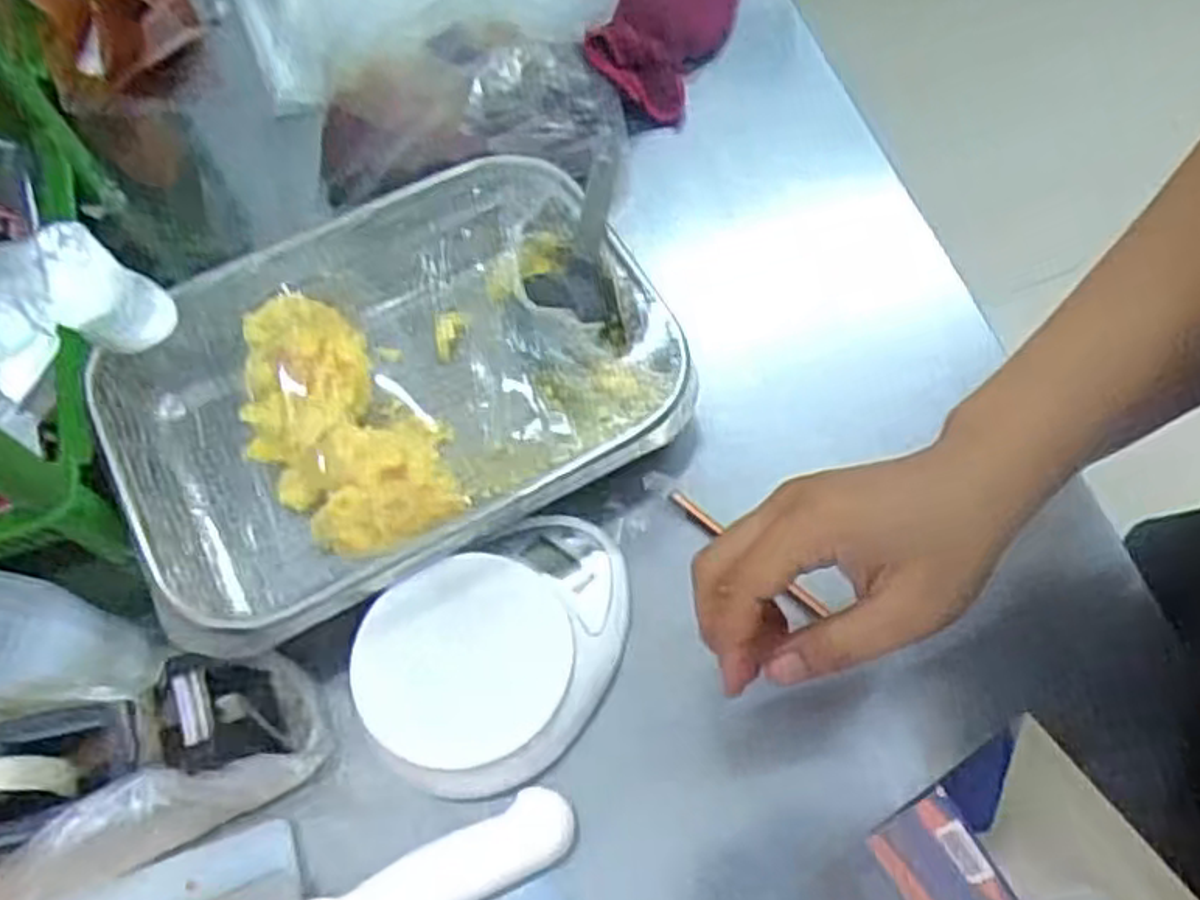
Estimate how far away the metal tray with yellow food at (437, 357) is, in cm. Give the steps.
Endpoints: (124, 517), (636, 260)
True size ≈ 32.3 cm
Size in the image = sqrt((636 - 124)^2 + (517 - 260)^2) = 573 px
Focal length ≈ 980 px
Distance = focal length * true size / size in the image = 980 * 32.3 / 573 = 55.2 cm
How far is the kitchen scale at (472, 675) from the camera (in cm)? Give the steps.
Endpoints: (520, 523), (520, 787)
True size ≈ 13.4 cm
Size in the image = 787 - 523 = 264 px
Distance = focal length * true size / size in the image = 980 * 13.4 / 264 = 49.7 cm
